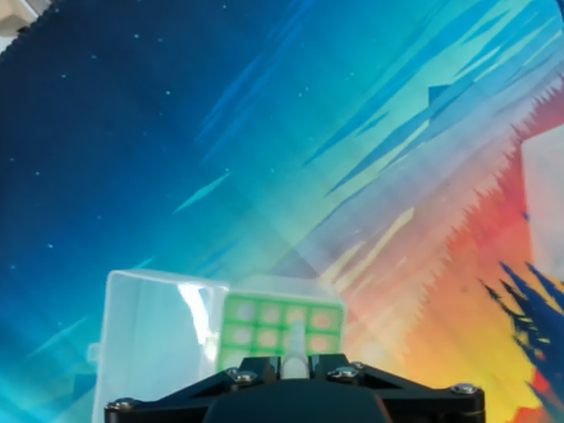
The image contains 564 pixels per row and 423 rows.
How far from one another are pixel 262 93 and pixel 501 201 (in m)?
0.240

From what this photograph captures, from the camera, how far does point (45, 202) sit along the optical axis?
0.547 m

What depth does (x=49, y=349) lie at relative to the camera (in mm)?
549

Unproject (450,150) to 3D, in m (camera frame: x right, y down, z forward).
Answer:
(0.154, -0.056, 0.523)

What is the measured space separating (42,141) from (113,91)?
0.080 m

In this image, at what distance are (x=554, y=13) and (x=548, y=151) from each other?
144 millimetres

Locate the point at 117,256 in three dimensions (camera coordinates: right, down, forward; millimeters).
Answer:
(-154, 42, 544)

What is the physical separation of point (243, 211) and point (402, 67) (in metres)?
0.196

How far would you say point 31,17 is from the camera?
0.543 metres

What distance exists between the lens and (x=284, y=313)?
38.7 centimetres

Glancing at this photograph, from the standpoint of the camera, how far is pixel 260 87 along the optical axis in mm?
532

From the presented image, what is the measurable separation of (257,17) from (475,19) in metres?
0.197

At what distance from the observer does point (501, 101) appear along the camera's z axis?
1.701 ft

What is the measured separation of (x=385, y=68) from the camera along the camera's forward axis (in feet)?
1.720

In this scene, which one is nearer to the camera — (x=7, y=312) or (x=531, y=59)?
(x=531, y=59)

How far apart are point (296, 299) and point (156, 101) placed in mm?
254

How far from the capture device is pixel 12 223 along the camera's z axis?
549 millimetres

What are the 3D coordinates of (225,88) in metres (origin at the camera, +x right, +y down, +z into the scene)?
(-0.052, -0.113, 0.534)

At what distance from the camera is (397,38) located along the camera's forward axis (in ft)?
1.716
